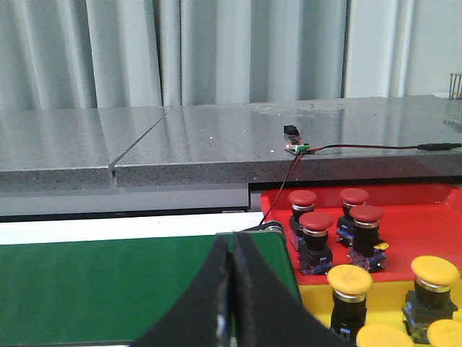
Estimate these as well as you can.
- Tell me how wide the yellow button located at column 350, row 280 is. Measure in mm.
- 37 millimetres
